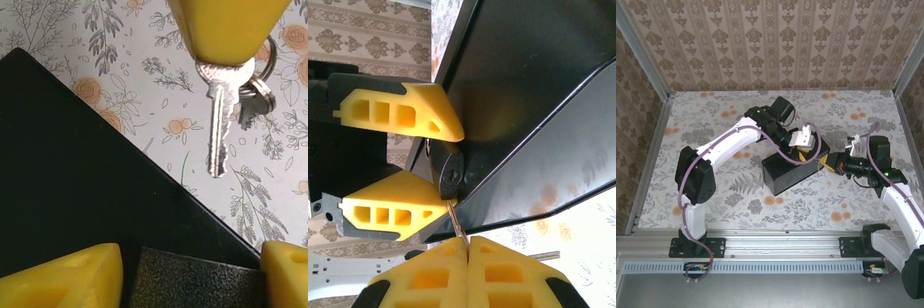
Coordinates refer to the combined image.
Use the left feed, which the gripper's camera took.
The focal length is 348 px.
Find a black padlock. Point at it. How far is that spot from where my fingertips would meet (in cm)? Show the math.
Where the fingertips would meet: pixel (190, 258), depth ≈ 9.4 cm
Black padlock: pixel (189, 299), depth ≈ 8.2 cm
Ahead = object depth − fingertip depth = 8.2 − 9.4 = -1.2 cm
Right of the fingertips ≈ -0.1 cm
Down from the fingertips ≈ 0.6 cm
Distance = √(ahead² + right² + down²) = √((-1.2)² + (-0.1)² + 0.6²) = 1.3 cm
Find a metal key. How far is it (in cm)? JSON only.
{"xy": [217, 129], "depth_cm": 9.0}
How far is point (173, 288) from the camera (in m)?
0.083
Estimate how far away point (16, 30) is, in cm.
33.8
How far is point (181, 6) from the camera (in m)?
0.092
